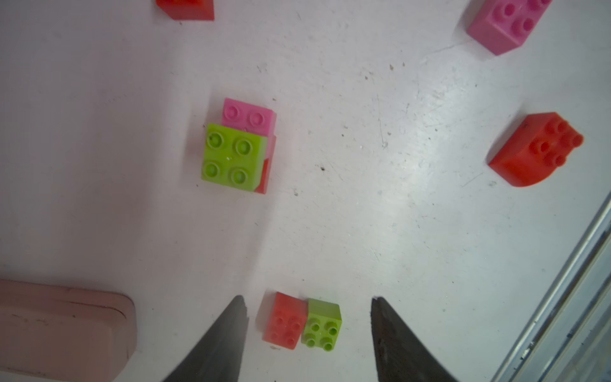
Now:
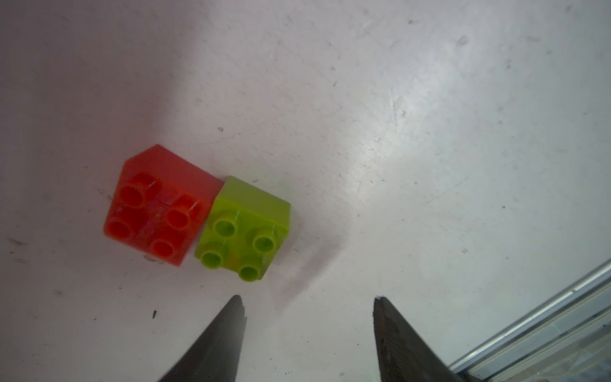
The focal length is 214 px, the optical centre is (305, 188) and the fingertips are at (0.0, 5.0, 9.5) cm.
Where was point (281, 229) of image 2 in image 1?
[339, 322]
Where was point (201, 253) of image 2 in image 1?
[306, 341]
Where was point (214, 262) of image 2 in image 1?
[312, 344]
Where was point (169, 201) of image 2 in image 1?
[290, 319]
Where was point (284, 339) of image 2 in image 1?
out of view
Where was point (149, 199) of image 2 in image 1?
[283, 320]
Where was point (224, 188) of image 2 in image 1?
[309, 306]
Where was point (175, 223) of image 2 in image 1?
[295, 329]
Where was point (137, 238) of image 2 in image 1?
[279, 339]
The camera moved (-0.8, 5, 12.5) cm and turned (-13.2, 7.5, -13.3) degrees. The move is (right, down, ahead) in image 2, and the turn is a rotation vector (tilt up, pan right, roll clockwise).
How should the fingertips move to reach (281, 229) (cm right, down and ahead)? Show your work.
Same point in image 1: (339, 322)
Lens distortion: small, but non-square pixels can throw off triangulation
Depth ≈ 8.6 cm
Right of the camera ≈ -1.0 cm
Down from the camera ≈ 1.5 cm
From the fingertips = (right, down, depth) - fingertips = (-1.0, 1.5, 8.6) - (0.0, 5.0, 9.5) = (-1.0, -3.5, -0.9) cm
Between the fingers? no
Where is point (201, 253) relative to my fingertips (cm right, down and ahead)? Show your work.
Same point in image 1: (306, 341)
Lens distortion: small, but non-square pixels can throw off triangulation
Depth ≈ 8.6 cm
Right of the camera ≈ -4.2 cm
Down from the camera ≈ 2.4 cm
From the fingertips = (right, down, depth) - fingertips = (-4.2, 2.4, 8.6) - (0.0, 5.0, 9.5) = (-4.2, -2.6, -0.9) cm
Between the fingers? no
